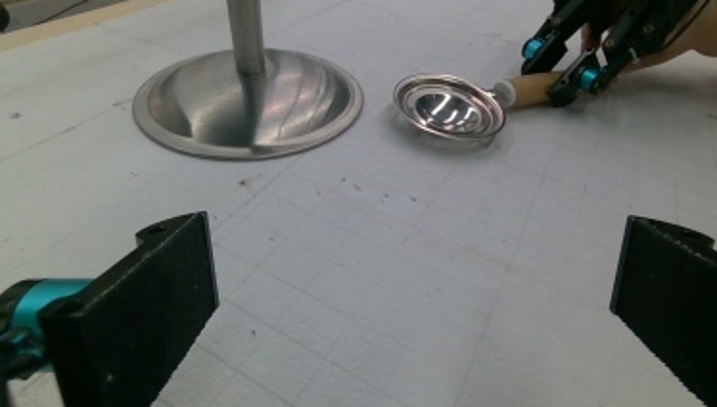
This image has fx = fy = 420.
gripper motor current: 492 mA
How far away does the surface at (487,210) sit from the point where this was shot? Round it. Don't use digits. twenty-one centimetres
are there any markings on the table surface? yes, it has faint grid-like lines and some small dark scuffs.
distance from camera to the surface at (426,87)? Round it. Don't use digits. twenty-nine centimetres
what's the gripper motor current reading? 492 mA
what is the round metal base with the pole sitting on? the pale tabletop
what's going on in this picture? a robot gripper is in front of a pale tabletop with a round metal base with a pole on it, while another black gripper holds a shiny metal utensil by its handle.
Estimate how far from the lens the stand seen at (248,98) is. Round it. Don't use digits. twenty-seven centimetres
